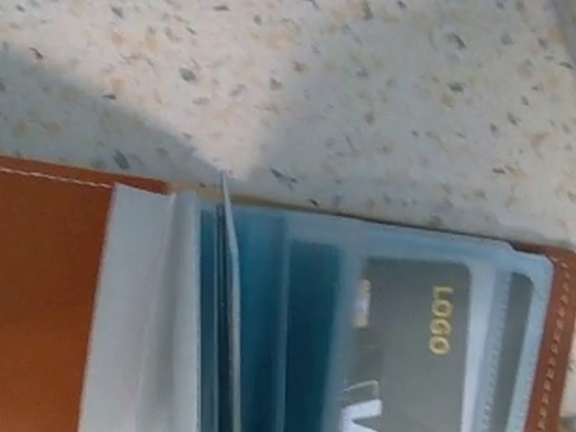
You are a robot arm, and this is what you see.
Operator: Does the camera see the spot at 516,158 from a shorter distance than the spot at 197,211? Yes or no?
Robot: no
Operator: I'd like to know which is nearer the camera: the spot at 327,293 or the spot at 368,40. Reply in plain English.
Robot: Of the spot at 327,293 and the spot at 368,40, the camera is closer to the spot at 327,293.
Operator: How far into the scene is the spot at 212,4, counting from the camera? Reply in plain English.
Robot: The depth of the spot at 212,4 is 18.0 cm.
Operator: Can you measure the spot at 327,293 to the spot at 197,211? Reply in plain English.
Robot: From the spot at 327,293 to the spot at 197,211 it is 4.4 cm.
Operator: Give the depth of the spot at 430,136 relative to the camera. Reply in plain English.
Robot: In camera coordinates, the spot at 430,136 has a depth of 17.8 cm.
Operator: what is distance of the spot at 297,68 to the camera
Reply in plain English.
Robot: The spot at 297,68 lies at roughly 17.9 cm from the camera.
Operator: What distance separates the spot at 368,40 from the spot at 516,158? Reply in plain English.
Robot: The spot at 516,158 lies at a distance from the spot at 368,40 of about 4.4 cm.
